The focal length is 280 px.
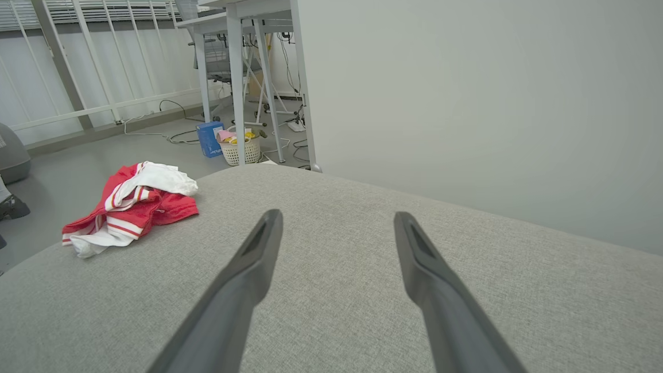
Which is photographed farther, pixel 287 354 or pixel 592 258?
pixel 592 258

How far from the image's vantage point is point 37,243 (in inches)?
41.91

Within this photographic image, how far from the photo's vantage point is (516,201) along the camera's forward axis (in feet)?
1.77

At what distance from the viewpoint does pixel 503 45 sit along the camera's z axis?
0.46 m

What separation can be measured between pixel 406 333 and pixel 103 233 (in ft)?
1.32

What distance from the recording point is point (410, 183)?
2.248ft

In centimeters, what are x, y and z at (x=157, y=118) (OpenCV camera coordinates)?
(-167.9, -65.7, 268.9)

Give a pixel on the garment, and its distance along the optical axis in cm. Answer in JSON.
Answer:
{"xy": [131, 209], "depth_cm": 37.4}

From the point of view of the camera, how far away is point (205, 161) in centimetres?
175.2

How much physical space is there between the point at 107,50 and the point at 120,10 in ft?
1.15

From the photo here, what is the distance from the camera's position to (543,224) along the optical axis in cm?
52.2

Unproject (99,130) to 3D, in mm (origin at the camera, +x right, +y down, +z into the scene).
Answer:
(-2008, -486, 2376)

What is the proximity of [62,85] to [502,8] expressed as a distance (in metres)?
2.94

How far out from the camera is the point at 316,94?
769 millimetres

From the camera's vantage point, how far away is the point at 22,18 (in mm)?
1823

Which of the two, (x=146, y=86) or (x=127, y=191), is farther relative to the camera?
(x=146, y=86)

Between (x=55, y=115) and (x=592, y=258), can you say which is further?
(x=55, y=115)

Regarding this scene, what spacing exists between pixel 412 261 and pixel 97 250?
43.6cm
